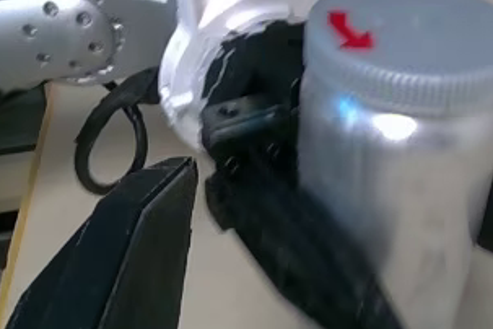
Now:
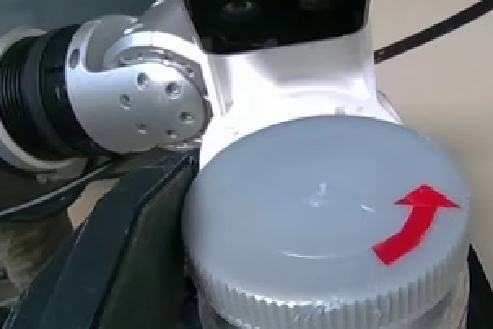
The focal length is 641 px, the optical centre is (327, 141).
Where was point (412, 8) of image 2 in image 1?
out of view
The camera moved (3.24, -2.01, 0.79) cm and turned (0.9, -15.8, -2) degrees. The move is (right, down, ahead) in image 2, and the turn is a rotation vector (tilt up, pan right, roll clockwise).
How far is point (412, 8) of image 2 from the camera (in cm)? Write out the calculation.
Same point in image 1: out of view, so can't triangulate
Depth ≈ 64.1 cm
